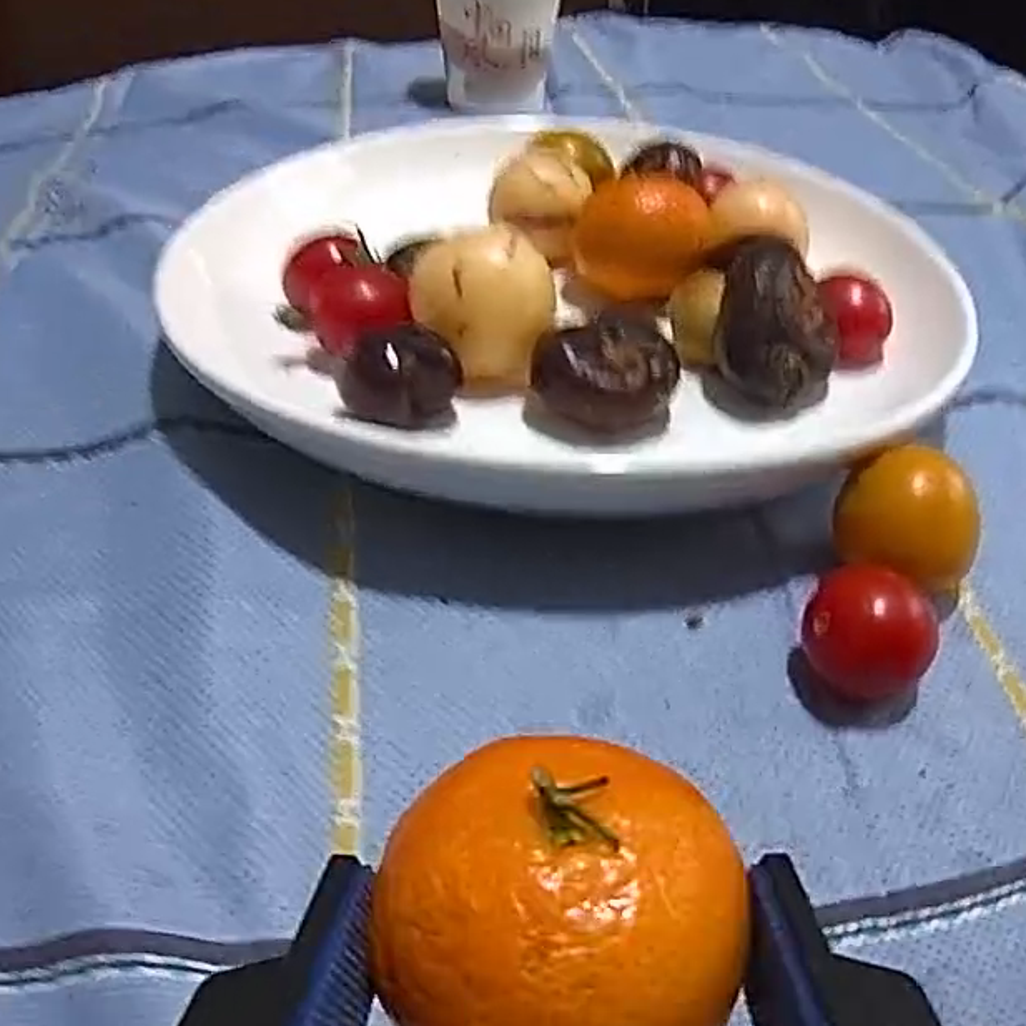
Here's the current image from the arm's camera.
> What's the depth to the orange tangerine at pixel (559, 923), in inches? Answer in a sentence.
Relative to the camera, the orange tangerine at pixel (559, 923) sits at a depth of 3.9 in.
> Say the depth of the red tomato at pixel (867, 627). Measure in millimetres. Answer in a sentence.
Relative to the camera, the red tomato at pixel (867, 627) sits at a depth of 210 mm.
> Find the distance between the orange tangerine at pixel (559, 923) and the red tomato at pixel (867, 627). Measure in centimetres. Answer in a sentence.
Measured point to point, the orange tangerine at pixel (559, 923) and the red tomato at pixel (867, 627) are 13.3 cm apart.
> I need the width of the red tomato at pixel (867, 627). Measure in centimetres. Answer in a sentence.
The real-world width of the red tomato at pixel (867, 627) is close to 3.0 cm.
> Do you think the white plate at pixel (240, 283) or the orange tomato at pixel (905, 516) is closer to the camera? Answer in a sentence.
In the depth comparison of the white plate at pixel (240, 283) and the orange tomato at pixel (905, 516), the closer one is the orange tomato.
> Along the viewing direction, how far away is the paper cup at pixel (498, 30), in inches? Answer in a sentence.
The paper cup at pixel (498, 30) sits 18.0 in from the camera.
